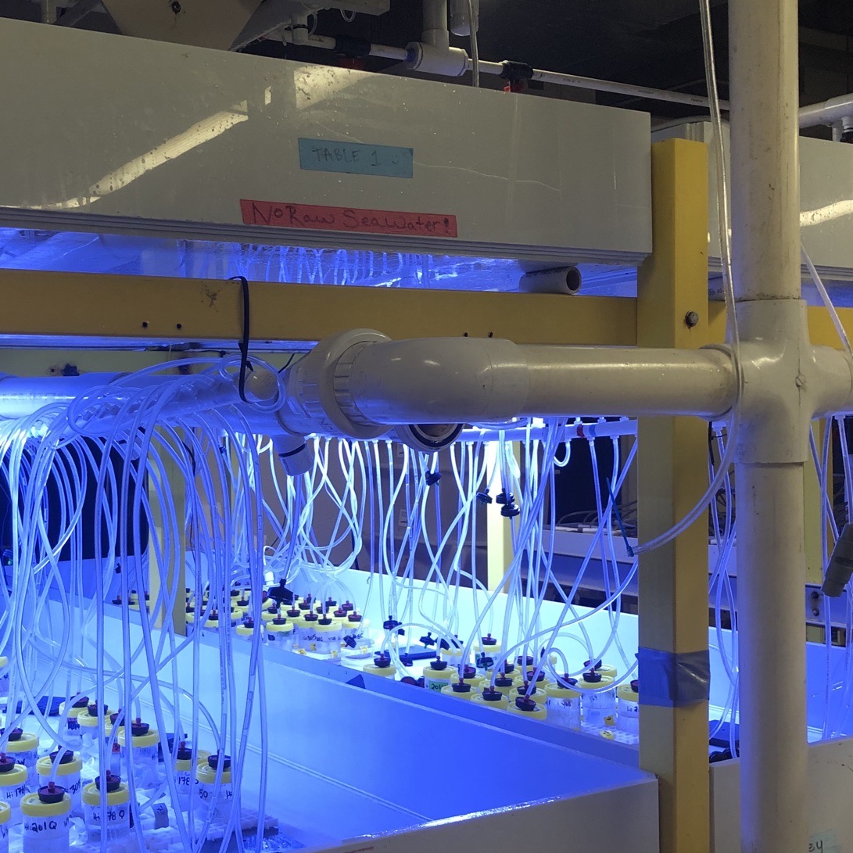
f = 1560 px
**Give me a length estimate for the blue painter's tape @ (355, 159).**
~0.5ft

